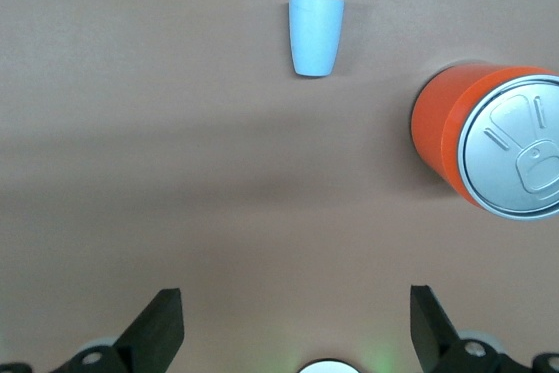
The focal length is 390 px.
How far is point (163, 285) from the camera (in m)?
0.693
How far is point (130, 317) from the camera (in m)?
0.712
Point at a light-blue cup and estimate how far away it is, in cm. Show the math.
Pixel: (314, 15)
Endpoints: (290, 36), (339, 36)
Size in pixels = 339 - 290 = 49 px
True size ~ 7.0 cm
Distance = focal length * true size / size in pixels = 390 * 7.0 / 49 = 55.7 cm
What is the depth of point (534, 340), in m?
0.702
